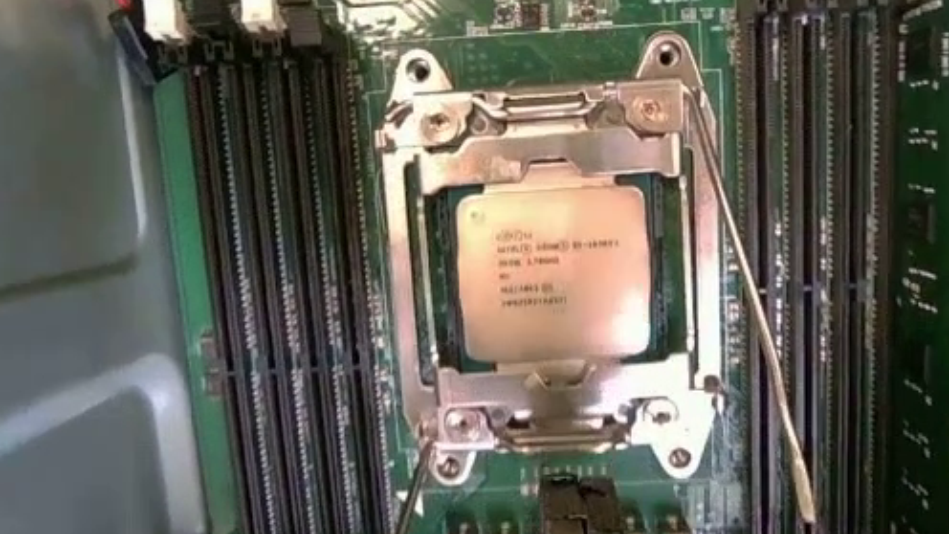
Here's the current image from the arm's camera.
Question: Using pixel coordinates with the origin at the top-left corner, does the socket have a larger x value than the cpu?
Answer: no

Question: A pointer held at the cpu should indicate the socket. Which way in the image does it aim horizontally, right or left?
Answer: left

